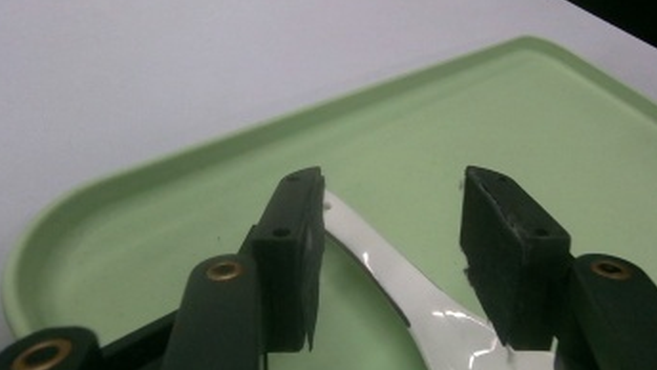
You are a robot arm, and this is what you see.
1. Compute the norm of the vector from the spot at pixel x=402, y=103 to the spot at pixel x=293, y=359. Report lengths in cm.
15.1 centimeters
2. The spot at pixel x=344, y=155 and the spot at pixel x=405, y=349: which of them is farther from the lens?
the spot at pixel x=344, y=155
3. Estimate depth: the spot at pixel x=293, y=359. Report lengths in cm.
12.1 centimeters
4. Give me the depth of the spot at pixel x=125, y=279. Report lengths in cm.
12.6 centimeters
